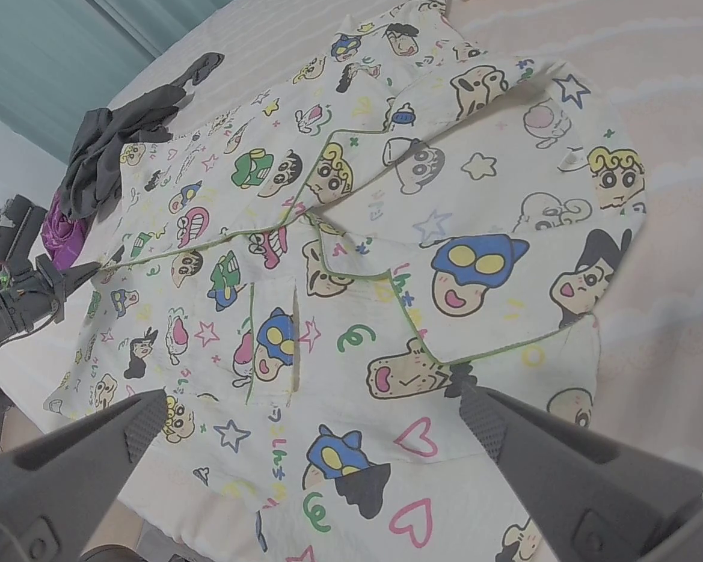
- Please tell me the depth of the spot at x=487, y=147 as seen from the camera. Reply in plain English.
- Depth: 19.4 cm.
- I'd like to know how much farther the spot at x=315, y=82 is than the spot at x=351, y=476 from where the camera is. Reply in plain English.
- Something like 14.3 cm.
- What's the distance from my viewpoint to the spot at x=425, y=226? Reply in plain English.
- 19.5 cm or so.
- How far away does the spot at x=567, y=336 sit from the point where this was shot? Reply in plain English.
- The camera is 14.3 cm from the spot at x=567, y=336.
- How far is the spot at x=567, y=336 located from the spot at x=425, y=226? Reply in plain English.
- Close to 10.2 cm.
